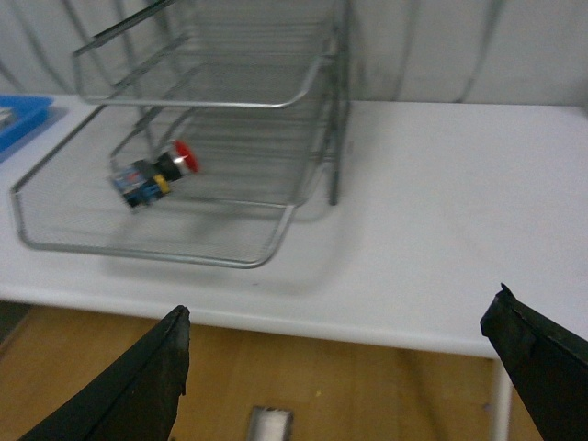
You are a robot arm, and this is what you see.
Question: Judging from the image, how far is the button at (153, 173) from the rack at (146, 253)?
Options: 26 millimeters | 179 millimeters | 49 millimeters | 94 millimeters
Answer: 94 millimeters

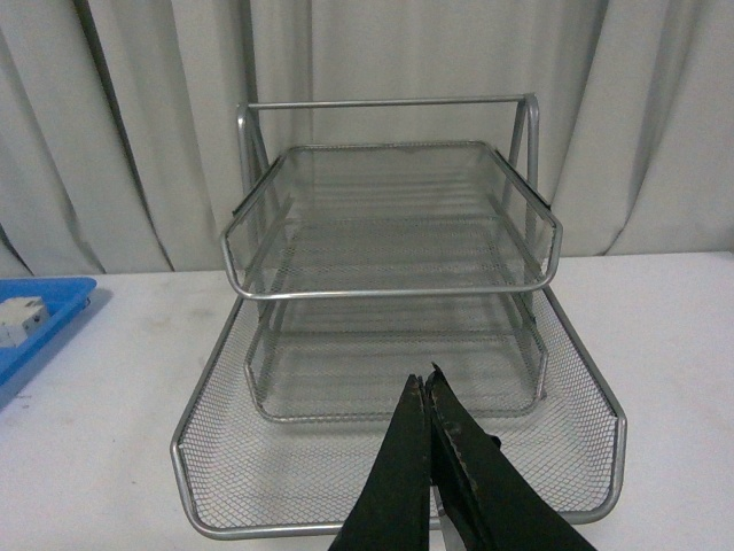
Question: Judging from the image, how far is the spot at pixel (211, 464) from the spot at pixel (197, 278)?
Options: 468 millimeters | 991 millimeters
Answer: 468 millimeters

